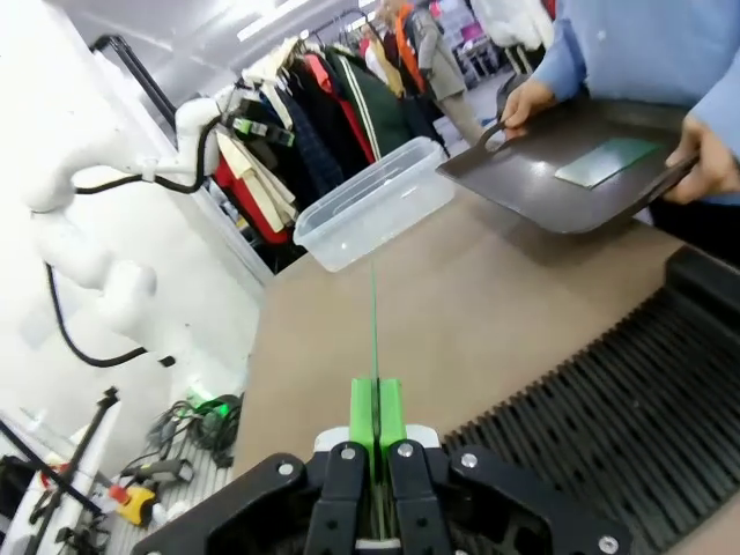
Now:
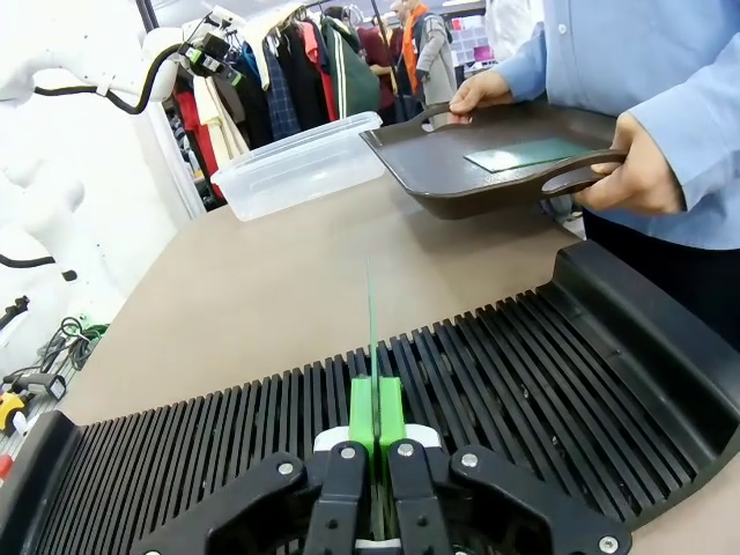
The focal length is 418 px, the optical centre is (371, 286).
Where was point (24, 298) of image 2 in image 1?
[112, 389]
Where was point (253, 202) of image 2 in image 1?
[339, 251]
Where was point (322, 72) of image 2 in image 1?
[339, 100]
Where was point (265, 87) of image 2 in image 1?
[289, 127]
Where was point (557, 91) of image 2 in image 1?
[601, 88]
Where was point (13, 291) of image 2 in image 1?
[97, 384]
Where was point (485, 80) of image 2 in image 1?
[530, 91]
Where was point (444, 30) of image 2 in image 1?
[434, 24]
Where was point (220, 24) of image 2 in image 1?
[252, 87]
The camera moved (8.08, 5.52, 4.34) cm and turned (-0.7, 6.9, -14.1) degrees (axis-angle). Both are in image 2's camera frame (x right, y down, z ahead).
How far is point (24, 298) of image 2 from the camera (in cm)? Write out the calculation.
In image 1: (112, 389)
Lens distortion: too large to triangulate
Depth by eye ≈ 105.7 cm
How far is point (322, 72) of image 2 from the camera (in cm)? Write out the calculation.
In image 1: (339, 100)
Lens distortion: too large to triangulate
Depth by eye ≈ 168.3 cm
